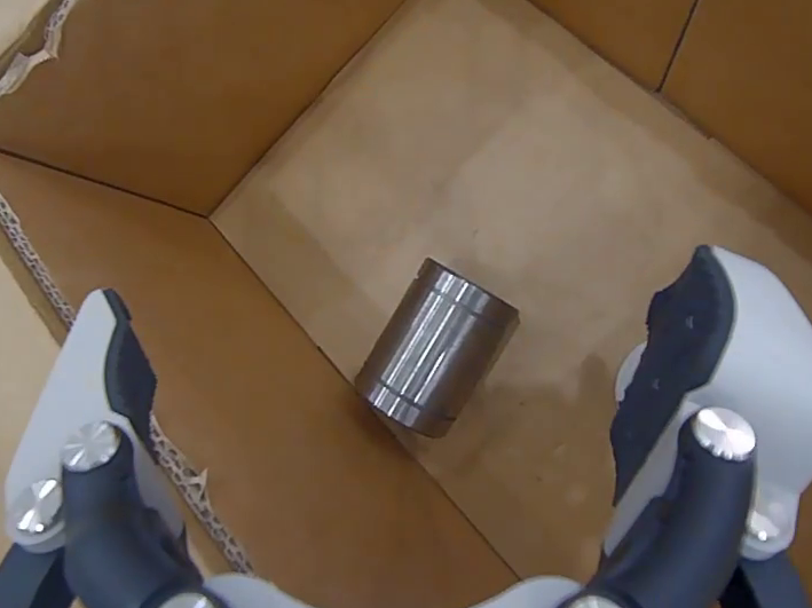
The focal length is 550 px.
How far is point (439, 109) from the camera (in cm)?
30.3
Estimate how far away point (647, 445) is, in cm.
8.5
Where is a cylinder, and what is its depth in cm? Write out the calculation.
Pixel: (450, 330)
Endpoints: (394, 420), (476, 283)
Size in the image = sqrt((476 - 394)^2 + (420 - 283)^2) = 160 px
Physical size: about 6.6 cm
Distance = focal length * physical size / size in the image = 550 * 6.6 / 160 = 22.7 cm
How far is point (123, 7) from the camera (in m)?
0.205
